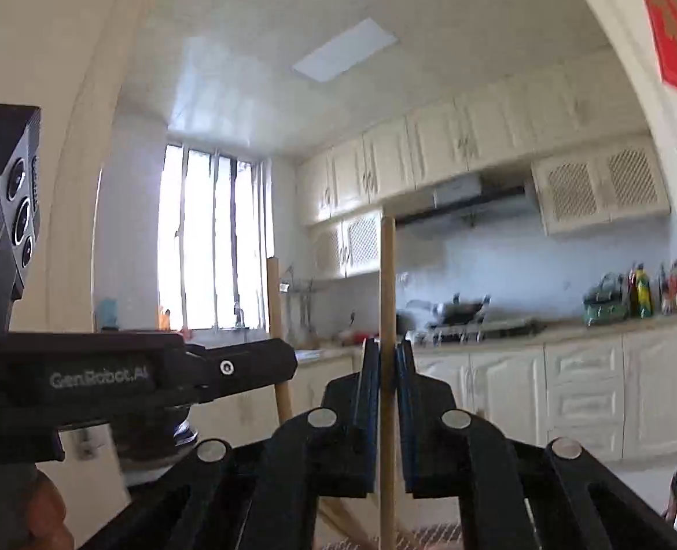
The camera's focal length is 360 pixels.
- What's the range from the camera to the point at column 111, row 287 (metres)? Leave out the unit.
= 1.75
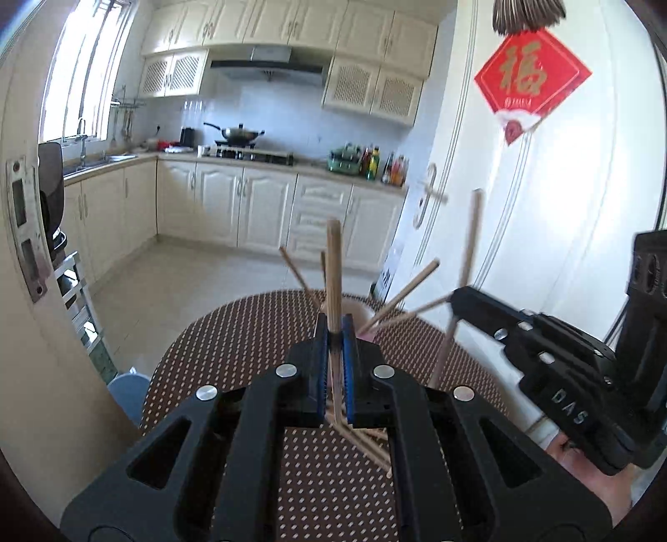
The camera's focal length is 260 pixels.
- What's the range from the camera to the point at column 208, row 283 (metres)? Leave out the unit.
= 1.55
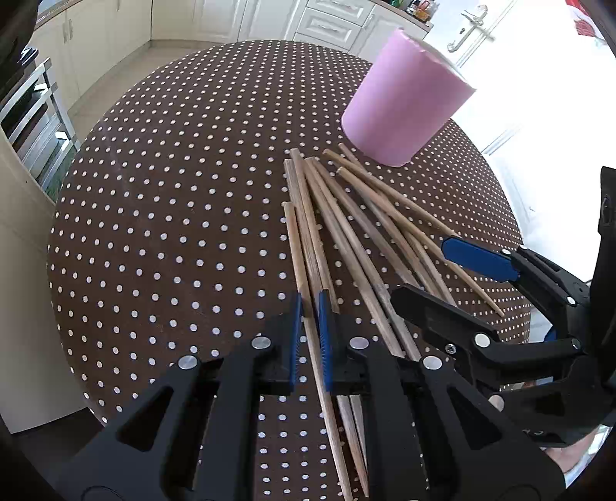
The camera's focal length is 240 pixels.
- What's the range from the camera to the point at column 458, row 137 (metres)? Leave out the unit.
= 0.32
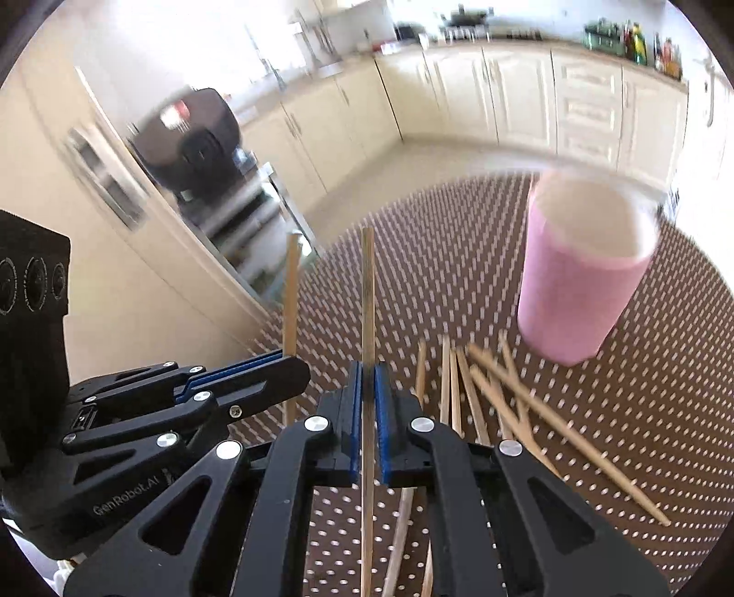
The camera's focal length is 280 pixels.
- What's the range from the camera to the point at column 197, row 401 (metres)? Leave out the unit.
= 0.09
